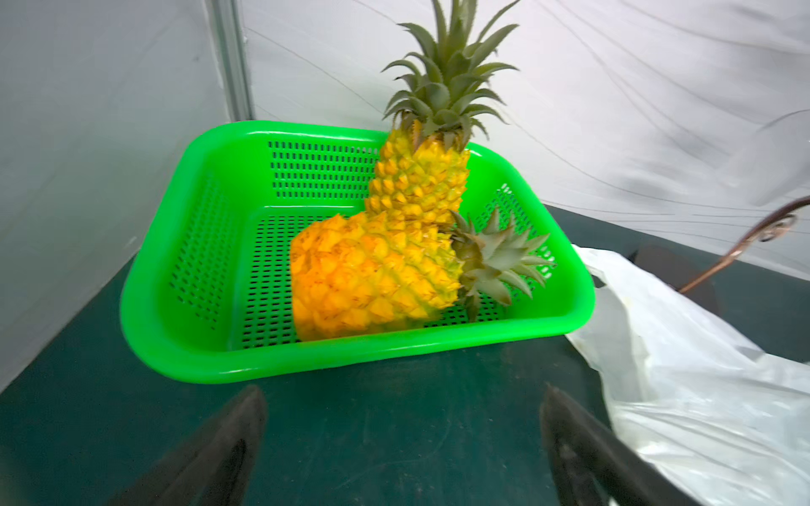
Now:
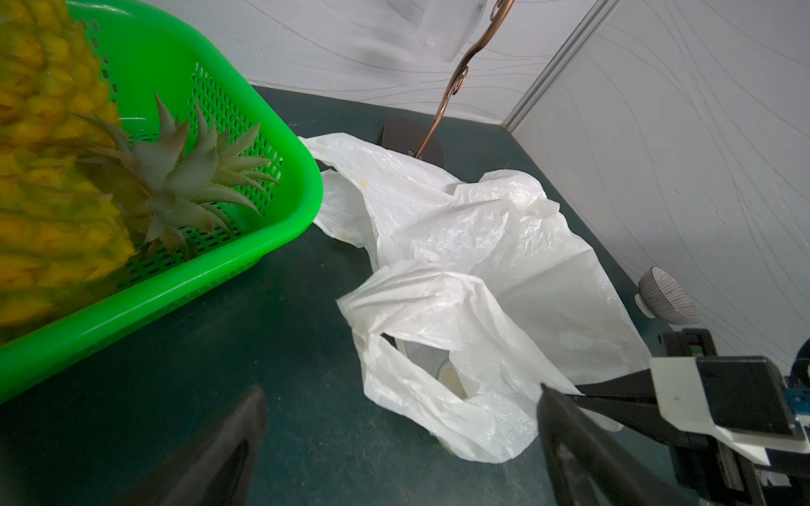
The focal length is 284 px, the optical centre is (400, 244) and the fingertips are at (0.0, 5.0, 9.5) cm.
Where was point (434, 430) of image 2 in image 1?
out of view
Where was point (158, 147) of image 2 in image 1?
[488, 238]
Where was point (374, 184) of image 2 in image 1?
[637, 307]
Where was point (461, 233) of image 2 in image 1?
[768, 418]
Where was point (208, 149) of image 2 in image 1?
[518, 246]
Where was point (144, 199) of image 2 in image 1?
[475, 268]
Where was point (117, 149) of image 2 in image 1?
[471, 234]
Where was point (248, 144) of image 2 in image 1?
[535, 247]
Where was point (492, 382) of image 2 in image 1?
out of view
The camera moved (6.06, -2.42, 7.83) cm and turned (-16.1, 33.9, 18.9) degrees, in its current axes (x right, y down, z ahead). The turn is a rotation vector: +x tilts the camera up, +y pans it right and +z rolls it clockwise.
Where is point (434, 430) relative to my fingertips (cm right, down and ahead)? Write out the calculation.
Same point in image 1: out of view, so can't triangulate
Estimated depth ≈ 18.9 cm
Right of the camera ≈ 2.3 cm
Down from the camera ≈ 11.6 cm
From the fingertips = (right, down, depth) − fingertips = (2.3, 11.6, 18.9) − (0.0, 5.0, 9.5) = (2.3, 6.6, 9.4) cm
Between the fingers? no
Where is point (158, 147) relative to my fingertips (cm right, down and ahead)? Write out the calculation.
Same point in image 1: (488, 238)
Lens distortion: small
Without the rotation = (488, 238) rotated by (16.1, -33.9, -18.9) degrees = (295, 153)
Shift in x = 295 − 158 = 137 px
Pixels from centre = 295 − 400 = -105 px
Depth = (focal length × move right − pixels from centre × move ahead) / shift = (284 × 6.06 − (-105) × 7.83) / 137 = (1721.04 − (-822.15)) / 137 = 2543.19 / 137 = 18.6 cm
Right of the camera ≈ -15.9 cm
Down from the camera ≈ -5.9 cm
From the fingertips = (right, down, depth) − fingertips = (-15.9, -5.9, 18.6) − (0.0, 5.0, 9.5) = (-15.9, -10.9, 9.1) cm
Between the fingers? no
